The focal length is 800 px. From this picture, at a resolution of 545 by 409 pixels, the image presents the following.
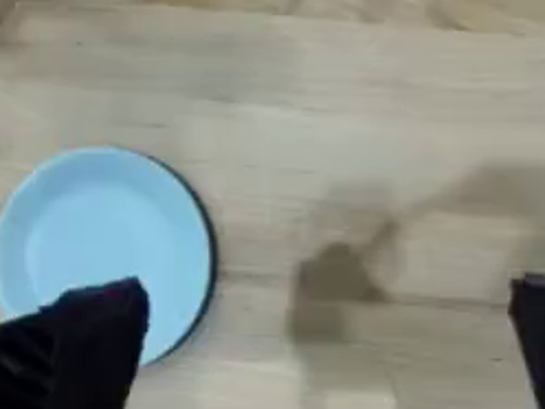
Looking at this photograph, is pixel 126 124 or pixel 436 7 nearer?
pixel 436 7

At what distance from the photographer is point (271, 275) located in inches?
15.94

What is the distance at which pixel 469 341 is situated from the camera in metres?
0.39

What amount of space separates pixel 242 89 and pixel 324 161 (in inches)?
2.18

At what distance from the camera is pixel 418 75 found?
15.56 inches

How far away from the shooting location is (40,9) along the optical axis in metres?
0.43

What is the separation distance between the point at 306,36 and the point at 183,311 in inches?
5.93

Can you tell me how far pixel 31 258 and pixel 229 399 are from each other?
0.412 ft

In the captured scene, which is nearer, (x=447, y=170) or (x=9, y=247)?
(x=447, y=170)

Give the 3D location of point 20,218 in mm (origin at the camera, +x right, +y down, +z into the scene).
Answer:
(-129, 8, 423)

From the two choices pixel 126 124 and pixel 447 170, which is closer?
pixel 447 170

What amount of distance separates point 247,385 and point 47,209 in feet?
0.45

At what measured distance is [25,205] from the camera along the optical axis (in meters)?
0.42

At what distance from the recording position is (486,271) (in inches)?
15.19

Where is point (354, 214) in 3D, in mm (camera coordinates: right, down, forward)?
(41, 5, 399)

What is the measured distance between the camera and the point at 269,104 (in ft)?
1.34

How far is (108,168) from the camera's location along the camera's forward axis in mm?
415

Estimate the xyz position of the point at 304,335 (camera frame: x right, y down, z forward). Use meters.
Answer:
(0.016, 0.066, 0.401)

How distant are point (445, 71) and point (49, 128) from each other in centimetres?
20.5

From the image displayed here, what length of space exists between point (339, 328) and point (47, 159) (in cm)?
17.5

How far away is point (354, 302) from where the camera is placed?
0.40 metres
